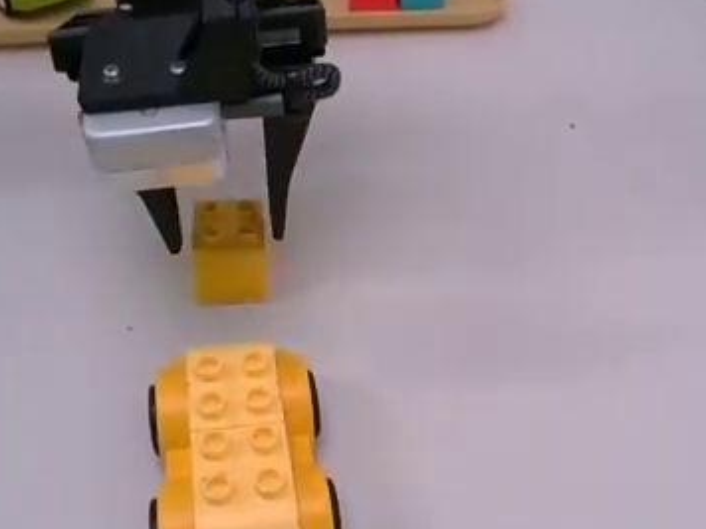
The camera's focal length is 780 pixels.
Planning a pinch grasp: is the block narrower than the 5 centimetres finger gap? Write 1 for yes and 0 for no. 1
I'd like the distance from the camera to the block. Tell me briefly. About 33.9 centimetres from the camera.
how long the block in real life
Tell me briefly. About 4.9 centimetres, I think.
